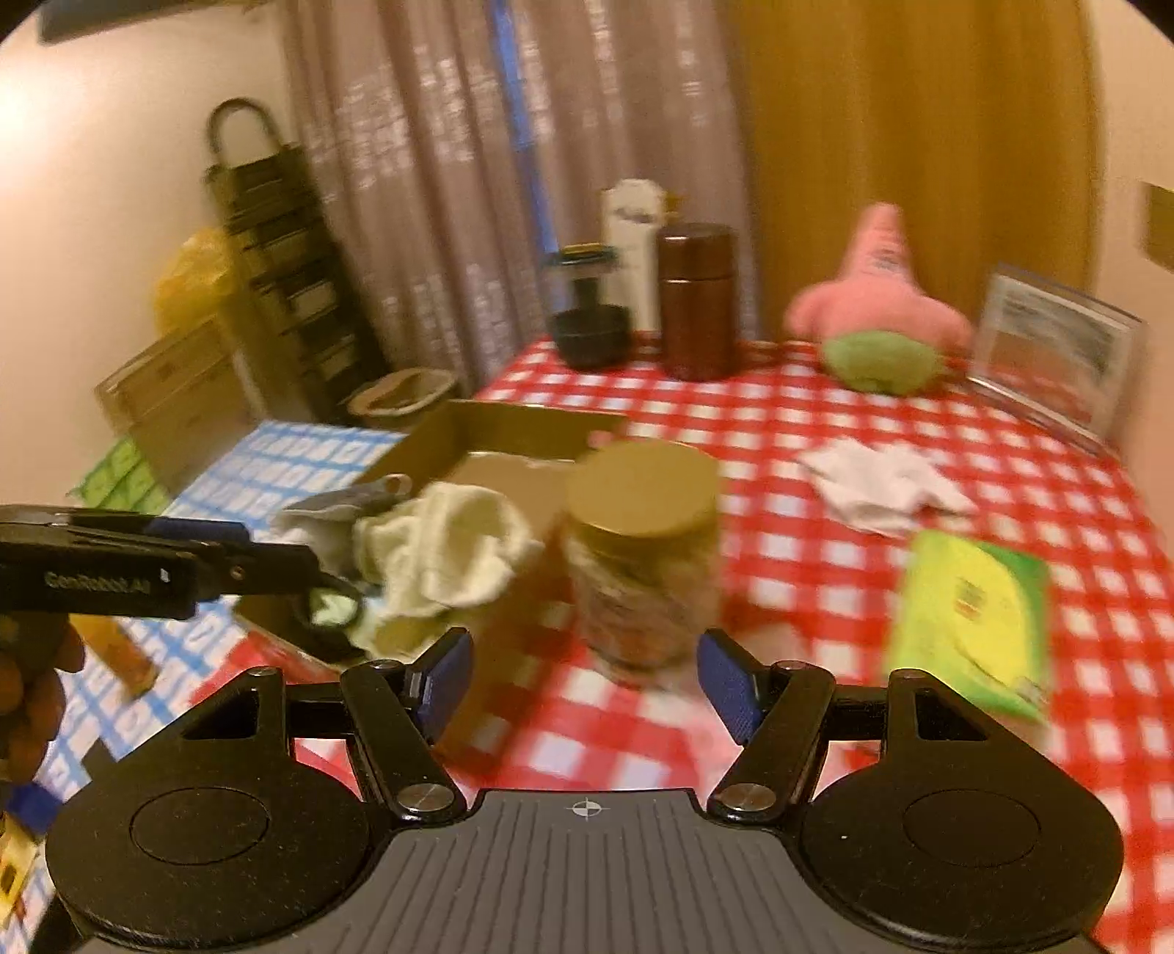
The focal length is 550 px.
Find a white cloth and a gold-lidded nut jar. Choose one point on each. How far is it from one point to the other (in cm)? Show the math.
White cloth: pixel (874, 492), depth ~ 43.4 cm
Gold-lidded nut jar: pixel (642, 501), depth ~ 28.6 cm
Gap across the image ~ 22.6 cm
Depth gap = 43.4 - 28.6 = 14.8 cm
Straight-line distance = sqrt(gap across the image**2 + depth gap**2) = sqrt(22.6**2 + 14.8**2) = 27.0 cm
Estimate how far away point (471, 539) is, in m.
0.367
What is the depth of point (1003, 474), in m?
0.432
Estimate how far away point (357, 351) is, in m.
2.147
